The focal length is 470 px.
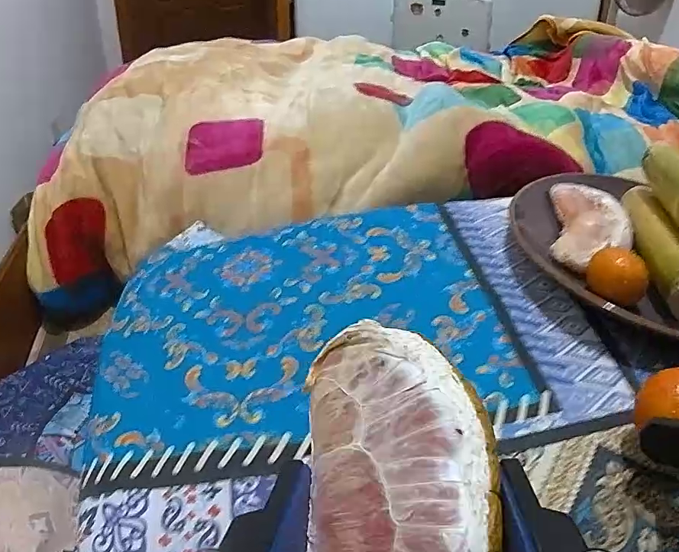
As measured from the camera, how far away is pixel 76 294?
0.52 metres

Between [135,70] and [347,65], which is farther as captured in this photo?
[347,65]

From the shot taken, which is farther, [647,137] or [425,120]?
[647,137]

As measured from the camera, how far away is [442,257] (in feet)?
0.88

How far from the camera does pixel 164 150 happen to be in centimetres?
52.3

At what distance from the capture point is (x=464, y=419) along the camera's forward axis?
10.4cm

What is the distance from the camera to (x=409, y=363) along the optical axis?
0.394ft

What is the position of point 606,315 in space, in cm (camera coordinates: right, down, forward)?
(13.8, 1.7, 21.5)

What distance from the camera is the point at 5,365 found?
42.4 centimetres

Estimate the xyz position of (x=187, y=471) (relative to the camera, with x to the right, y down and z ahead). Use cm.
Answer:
(-6.1, 7.3, 16.5)

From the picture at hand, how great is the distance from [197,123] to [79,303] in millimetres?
259

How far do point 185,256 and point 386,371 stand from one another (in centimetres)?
20.4

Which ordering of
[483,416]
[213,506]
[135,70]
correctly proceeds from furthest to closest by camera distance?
[135,70] → [213,506] → [483,416]

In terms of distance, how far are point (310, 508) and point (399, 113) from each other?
1.719 ft

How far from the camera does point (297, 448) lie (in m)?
0.17

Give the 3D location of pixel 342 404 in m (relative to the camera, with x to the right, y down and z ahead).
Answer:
(0.001, 0.034, 0.121)

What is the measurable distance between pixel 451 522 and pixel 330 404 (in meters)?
0.05

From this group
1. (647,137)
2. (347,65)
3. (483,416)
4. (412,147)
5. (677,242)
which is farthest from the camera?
(347,65)

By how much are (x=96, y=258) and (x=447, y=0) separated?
1.50 metres

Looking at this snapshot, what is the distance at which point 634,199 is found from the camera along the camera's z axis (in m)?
0.26

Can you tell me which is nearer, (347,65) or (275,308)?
(275,308)

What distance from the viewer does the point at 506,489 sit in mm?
92

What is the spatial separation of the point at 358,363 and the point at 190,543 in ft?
0.30
